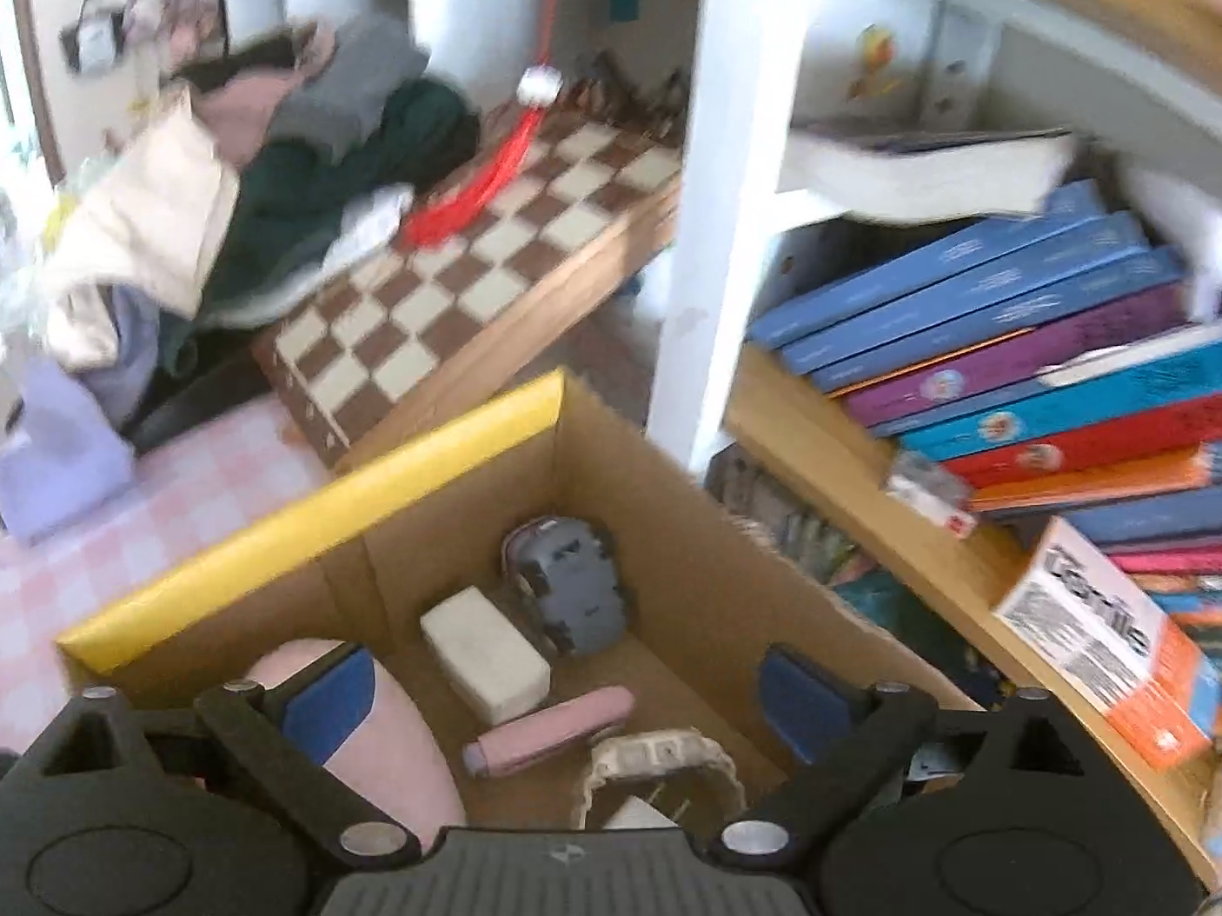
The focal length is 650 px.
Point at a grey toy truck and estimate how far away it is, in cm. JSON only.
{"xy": [568, 579], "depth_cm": 27.0}
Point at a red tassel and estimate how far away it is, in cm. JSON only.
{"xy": [481, 179], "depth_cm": 37.3}
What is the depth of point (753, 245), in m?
0.28
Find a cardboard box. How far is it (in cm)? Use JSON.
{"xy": [308, 527], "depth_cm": 20.7}
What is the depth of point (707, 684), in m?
0.27
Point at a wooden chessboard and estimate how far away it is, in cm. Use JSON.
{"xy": [481, 266], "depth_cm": 34.8}
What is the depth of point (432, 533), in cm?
25.5
